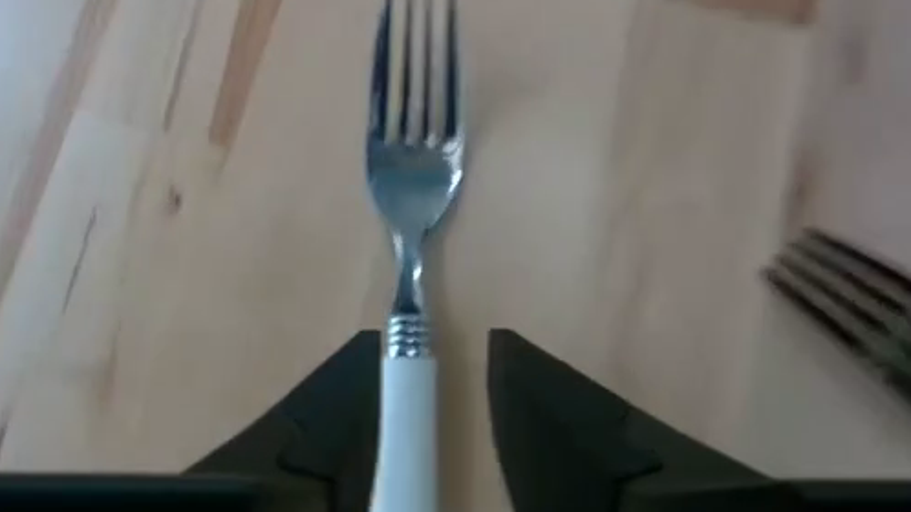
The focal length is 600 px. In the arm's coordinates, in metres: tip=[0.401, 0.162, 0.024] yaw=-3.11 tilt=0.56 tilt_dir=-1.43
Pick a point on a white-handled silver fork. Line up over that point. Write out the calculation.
White-handled silver fork: pixel (407, 251)
Going straight down, the gripper lands at: (441, 361)
Offset right in the image ≈ -0.007 m
Offset up in the image ≈ 0.024 m
Image right, in the arm's axes = (cos(yaw), sin(yaw)) = (cos(-3.11), sin(-3.11)) = (-1.000, -0.032)
Image up, in the arm's axes = (-sin(yaw), cos(yaw)) = (0.032, -1.000)
Move = offset right · image right + offset up · image up = -0.007 · (-1.000, -0.032) + 0.024 · (0.032, -1.000) = (0.008, -0.024) m
New position = tip + move = (0.401, 0.162) + (0.008, -0.024) = (0.409, 0.138) m
Length of the move = √(0.008² + (-0.024)²) = 0.025 m
Lined up before moving (within 0.02 m)? 0.025 ≥ 0.02, so no
